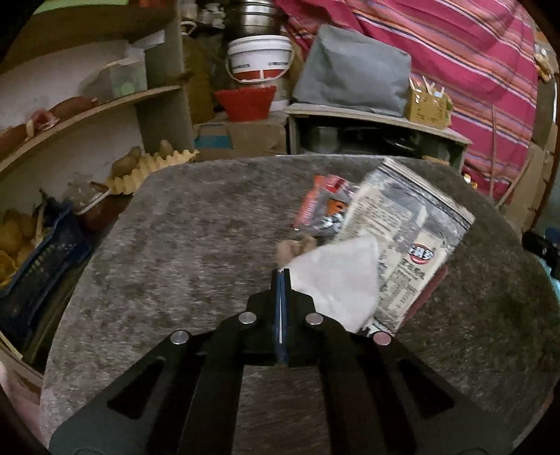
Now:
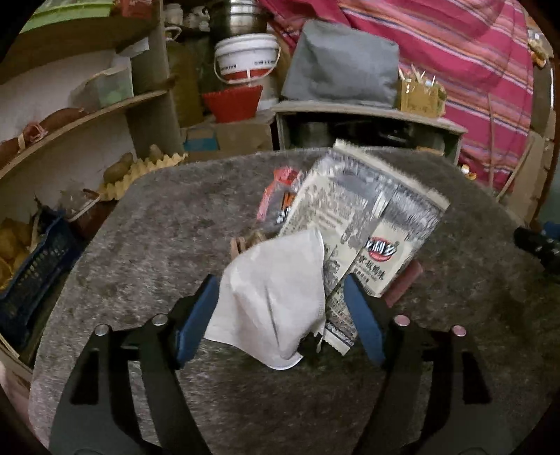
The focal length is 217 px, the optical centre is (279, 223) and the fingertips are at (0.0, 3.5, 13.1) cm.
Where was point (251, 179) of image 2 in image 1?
[276, 181]
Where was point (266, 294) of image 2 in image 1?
[325, 293]
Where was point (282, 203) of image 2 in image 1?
[327, 209]
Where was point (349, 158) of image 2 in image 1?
[398, 173]
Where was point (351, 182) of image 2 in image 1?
[398, 195]
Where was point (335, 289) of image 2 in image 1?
[381, 288]
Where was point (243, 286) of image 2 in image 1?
[303, 287]
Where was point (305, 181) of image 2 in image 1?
[358, 192]
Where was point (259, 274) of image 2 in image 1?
[318, 276]
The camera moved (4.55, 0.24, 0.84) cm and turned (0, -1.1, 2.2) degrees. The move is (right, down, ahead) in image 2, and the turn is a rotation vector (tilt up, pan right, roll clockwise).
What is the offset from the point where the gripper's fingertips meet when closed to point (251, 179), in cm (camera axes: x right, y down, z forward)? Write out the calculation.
Same point in image 1: (276, 181)
Lens distortion: small
Corrected for the turn = (276, 181) rotated by (0, 1.1, -2.2) degrees = (279, 181)
Parallax in x = 279 - 251 = 28 px
Pixels from centre = 279 - 279 = 0 px
Depth = (focal length · move right - pixels from centre · move ahead) / parallax = (217 · 4.55 - 0 · 0.84) / 28 = (987.35 - 0) / 28 = 987.35 / 28 = 35.3 cm
Right of the camera ≈ -4.6 cm
Down from the camera ≈ -7.3 cm
Offset = (right, down, depth) - fingertips = (-4.6, -7.3, 35.3) - (0.0, 3.5, 13.1) = (-4.6, -10.8, 22.2) cm
Between the fingers? no
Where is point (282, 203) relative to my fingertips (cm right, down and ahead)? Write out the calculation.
Same point in image 1: (327, 209)
Lens distortion: small
Corrected for the turn = (327, 209) rotated by (0, 1.1, -2.2) degrees = (331, 207)
Parallax in x = 331 - 282 = 49 px
Pixels from centre = 331 - 279 = 52 px
Depth = (focal length · move right - pixels from centre · move ahead) / parallax = (217 · 4.55 - 52 · 0.84) / 49 = (987.35 - 43.68) / 49 = 943.67 / 49 = 19.3 cm
Right of the camera = (x - centre x) · depth / focal length = (282 - 279) · 19.3 / 217 = 0.3 cm
Down from the camera = (y - centre y) · depth / focal length = (203 - 223) · 19.3 / 217 = -1.8 cm
Offset = (right, down, depth) - fingertips = (0.3, -1.8, 19.3) - (0.0, 3.5, 13.1) = (0.3, -5.3, 6.2) cm
Between the fingers? no
